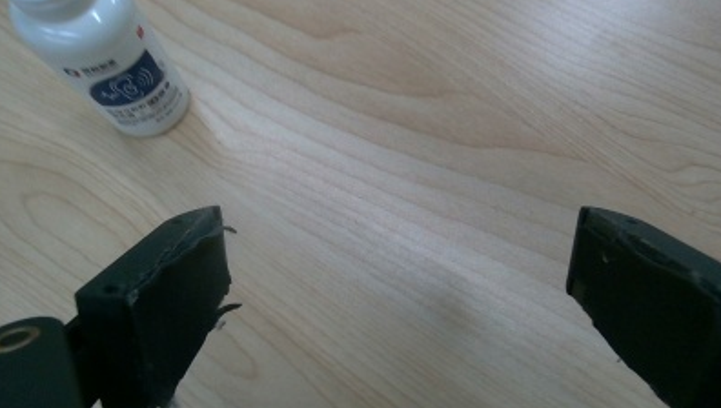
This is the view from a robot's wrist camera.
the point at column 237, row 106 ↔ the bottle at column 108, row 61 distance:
1.9 in
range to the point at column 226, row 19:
6.6 in
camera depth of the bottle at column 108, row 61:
4.4 in
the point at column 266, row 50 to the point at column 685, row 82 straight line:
7.1 in
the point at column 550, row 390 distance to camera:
5.0 in
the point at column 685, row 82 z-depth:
6.6 in
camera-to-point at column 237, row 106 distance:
6.1 in
